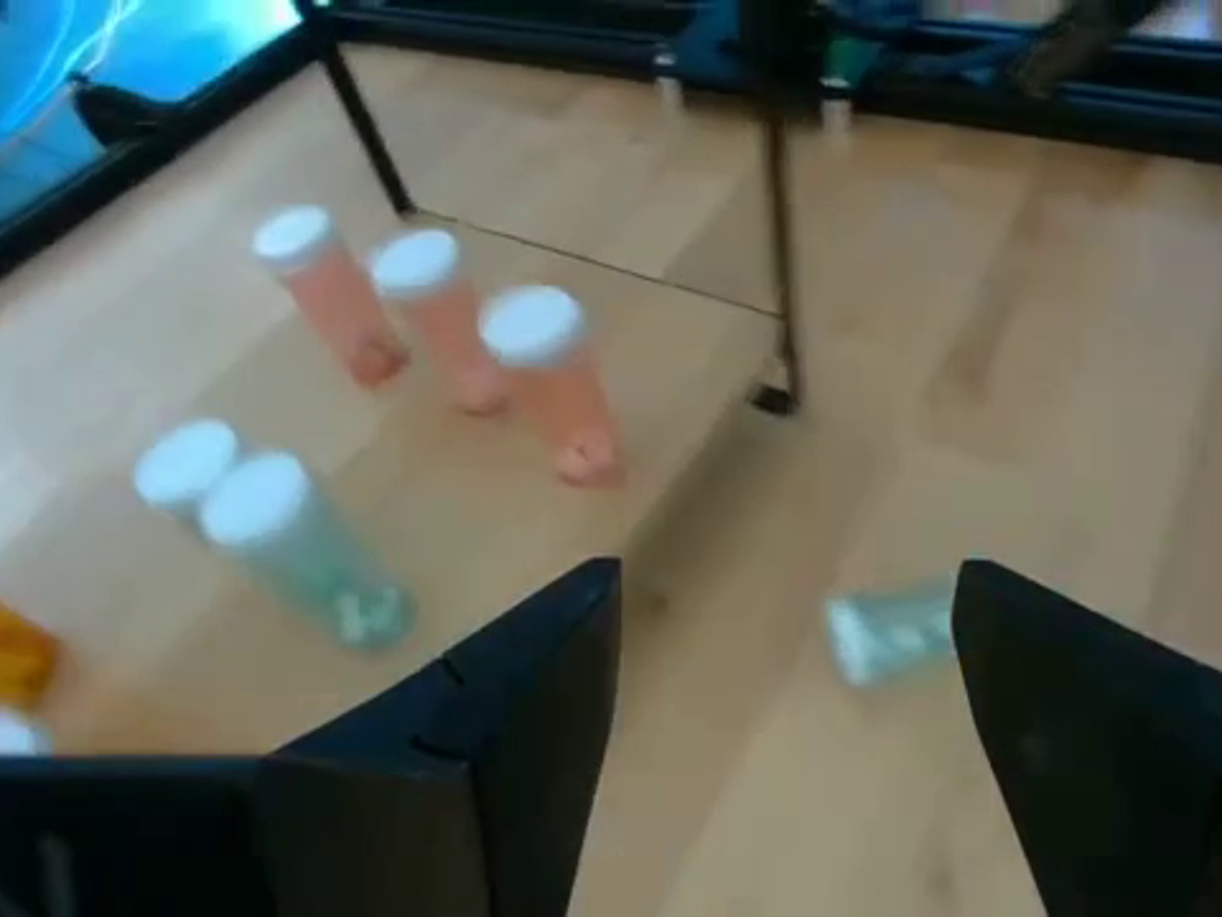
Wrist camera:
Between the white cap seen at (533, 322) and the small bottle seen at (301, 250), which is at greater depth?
The farther one is the small bottle.
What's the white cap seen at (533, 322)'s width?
The white cap seen at (533, 322): about 3 cm.
